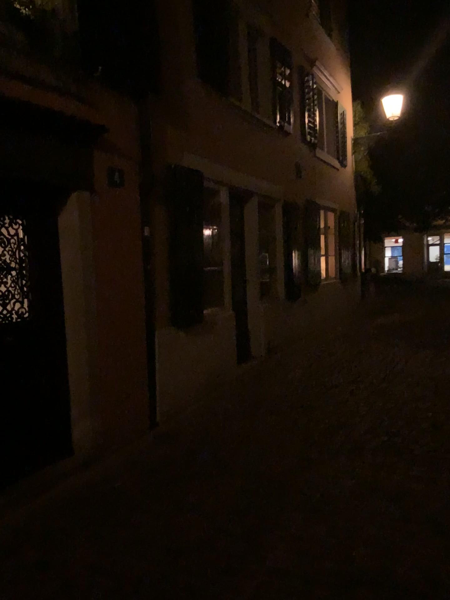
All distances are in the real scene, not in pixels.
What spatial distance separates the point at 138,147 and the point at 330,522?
10.6 ft

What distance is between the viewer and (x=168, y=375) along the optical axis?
15.4 feet

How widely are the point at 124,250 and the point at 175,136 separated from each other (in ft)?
4.61

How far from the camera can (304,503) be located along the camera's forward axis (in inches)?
119

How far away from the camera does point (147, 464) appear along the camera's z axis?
12.1 feet

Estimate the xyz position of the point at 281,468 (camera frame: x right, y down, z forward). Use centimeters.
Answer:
(40, 123, 352)

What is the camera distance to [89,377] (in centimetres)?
375

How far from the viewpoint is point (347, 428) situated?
4.18 m

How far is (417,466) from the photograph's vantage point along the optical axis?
340cm

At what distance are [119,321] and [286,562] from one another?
7.41 ft

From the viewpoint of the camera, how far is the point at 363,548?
100 inches

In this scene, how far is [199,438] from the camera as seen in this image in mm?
4117

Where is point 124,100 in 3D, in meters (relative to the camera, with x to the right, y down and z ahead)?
(-0.83, -1.60, 4.15)

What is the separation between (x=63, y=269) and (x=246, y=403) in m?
2.26

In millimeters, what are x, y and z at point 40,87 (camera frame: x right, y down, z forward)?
(-1209, -1356, 3285)

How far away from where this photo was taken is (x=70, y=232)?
12.0 ft

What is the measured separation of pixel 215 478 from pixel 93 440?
101cm
